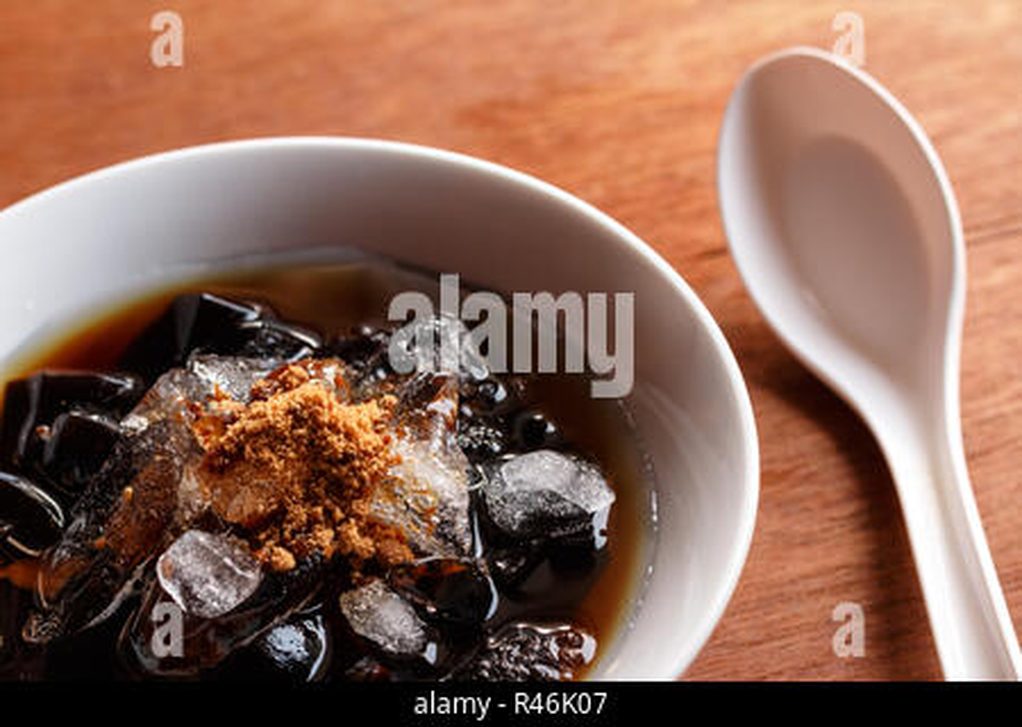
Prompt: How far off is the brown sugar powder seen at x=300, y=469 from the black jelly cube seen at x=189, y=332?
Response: Just about 42 mm.

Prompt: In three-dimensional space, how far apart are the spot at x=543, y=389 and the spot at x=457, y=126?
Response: It's about 82 mm.

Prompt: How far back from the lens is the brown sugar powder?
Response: About 253 mm from the camera.

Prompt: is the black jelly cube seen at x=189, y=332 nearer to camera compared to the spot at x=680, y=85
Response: Yes.

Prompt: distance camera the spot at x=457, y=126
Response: It's roughly 346 mm from the lens.

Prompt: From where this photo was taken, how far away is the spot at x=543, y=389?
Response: The camera is 284 mm from the spot at x=543, y=389.

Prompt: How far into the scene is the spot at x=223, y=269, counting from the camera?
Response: About 292 mm from the camera.

